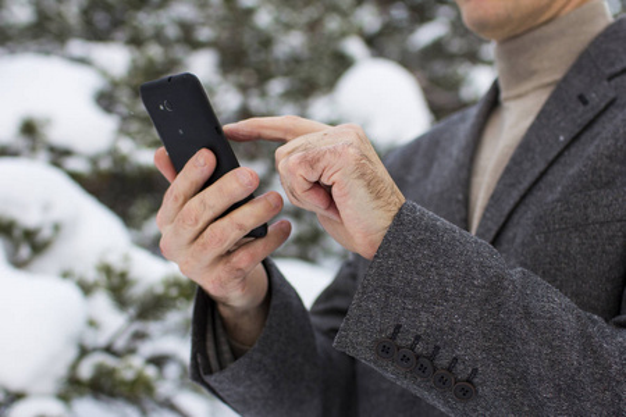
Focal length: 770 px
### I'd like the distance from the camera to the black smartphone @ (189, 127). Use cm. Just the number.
51.5

